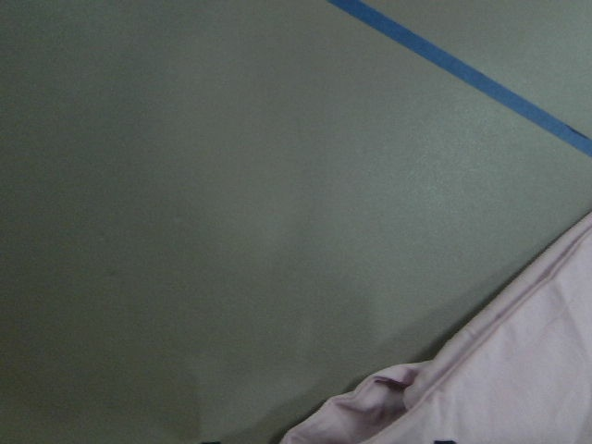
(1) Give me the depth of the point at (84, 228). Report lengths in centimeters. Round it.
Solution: Its depth is about 17cm.
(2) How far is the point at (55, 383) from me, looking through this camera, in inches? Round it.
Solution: Depth: 6in.
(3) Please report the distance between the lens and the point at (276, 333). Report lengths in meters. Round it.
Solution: Roughly 0.18m.
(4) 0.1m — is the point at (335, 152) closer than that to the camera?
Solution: No
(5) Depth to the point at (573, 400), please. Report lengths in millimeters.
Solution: I'd say 200mm.
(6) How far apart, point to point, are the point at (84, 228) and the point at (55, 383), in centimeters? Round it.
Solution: The distance is about 6cm.
